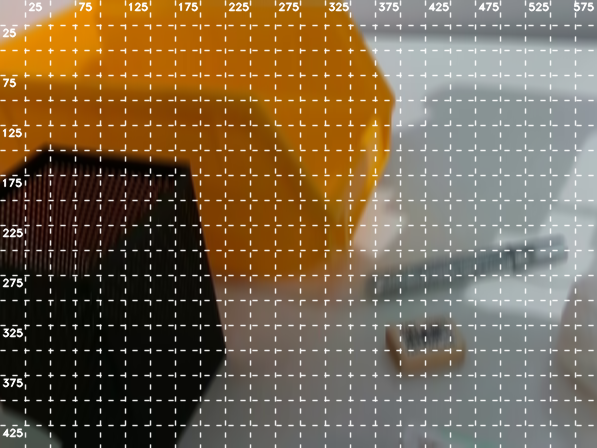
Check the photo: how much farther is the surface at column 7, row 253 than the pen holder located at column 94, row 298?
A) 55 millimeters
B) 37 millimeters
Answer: A
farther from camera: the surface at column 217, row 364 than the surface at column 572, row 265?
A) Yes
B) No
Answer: B
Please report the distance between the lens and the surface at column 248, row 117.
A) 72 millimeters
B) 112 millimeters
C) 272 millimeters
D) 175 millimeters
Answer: C
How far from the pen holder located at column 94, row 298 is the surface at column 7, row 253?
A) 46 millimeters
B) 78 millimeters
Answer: B
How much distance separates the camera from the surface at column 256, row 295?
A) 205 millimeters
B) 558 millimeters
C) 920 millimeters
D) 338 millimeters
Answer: D
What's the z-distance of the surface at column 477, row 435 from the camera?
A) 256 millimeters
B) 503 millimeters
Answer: A
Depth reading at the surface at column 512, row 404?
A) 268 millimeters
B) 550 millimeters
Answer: A
